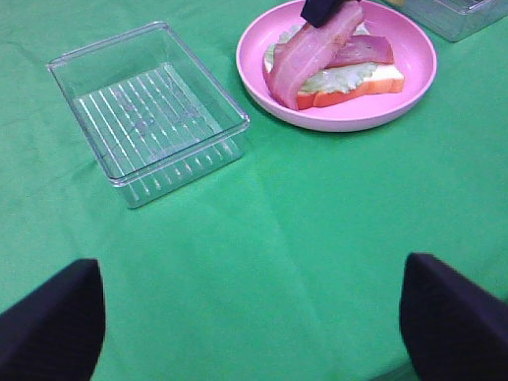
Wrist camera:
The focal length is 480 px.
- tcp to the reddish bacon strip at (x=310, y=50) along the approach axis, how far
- 38.6 centimeters.
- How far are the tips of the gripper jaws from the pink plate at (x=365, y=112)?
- 40.3 centimeters.
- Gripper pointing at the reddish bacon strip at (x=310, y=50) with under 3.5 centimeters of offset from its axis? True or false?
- False.
